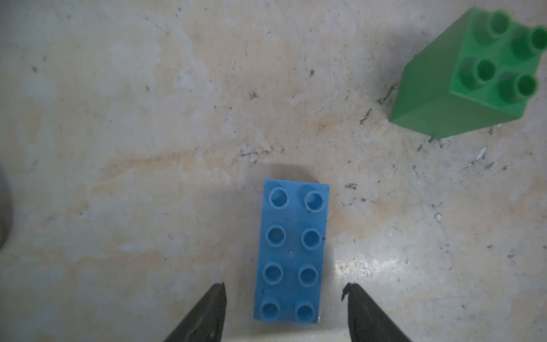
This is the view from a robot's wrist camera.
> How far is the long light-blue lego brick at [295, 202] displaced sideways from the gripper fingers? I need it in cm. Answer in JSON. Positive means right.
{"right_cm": 0.7}
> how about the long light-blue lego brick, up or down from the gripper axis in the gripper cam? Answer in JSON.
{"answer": "up"}
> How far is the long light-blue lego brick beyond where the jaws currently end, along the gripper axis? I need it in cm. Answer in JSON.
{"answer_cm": 1.1}
